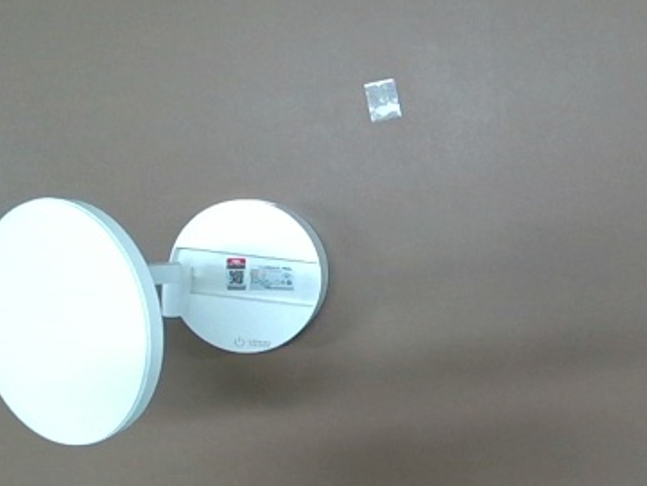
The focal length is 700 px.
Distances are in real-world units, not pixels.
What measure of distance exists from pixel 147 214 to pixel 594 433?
403mm

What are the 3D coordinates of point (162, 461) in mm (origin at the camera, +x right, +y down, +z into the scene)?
(-133, 183, 590)

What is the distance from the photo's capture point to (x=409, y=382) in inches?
21.90

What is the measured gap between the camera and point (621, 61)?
0.522m

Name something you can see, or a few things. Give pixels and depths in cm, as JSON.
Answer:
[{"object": "small paper scrap", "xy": [380, 103], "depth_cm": 55.0}]

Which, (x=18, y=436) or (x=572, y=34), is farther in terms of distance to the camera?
(x=18, y=436)

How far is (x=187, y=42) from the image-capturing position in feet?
1.868

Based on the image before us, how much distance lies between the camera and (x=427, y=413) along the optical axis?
55.5 centimetres

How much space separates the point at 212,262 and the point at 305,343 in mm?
99

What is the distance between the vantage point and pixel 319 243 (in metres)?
0.561

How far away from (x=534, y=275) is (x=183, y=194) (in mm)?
287

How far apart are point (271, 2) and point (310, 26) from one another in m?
0.035

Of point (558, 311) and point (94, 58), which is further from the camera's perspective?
point (94, 58)

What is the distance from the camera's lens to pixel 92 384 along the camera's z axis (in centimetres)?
33.1

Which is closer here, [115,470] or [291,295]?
[291,295]

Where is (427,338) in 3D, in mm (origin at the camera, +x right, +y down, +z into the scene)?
(84, 77, 553)

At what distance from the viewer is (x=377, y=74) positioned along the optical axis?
549 mm

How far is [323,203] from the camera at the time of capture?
561 mm
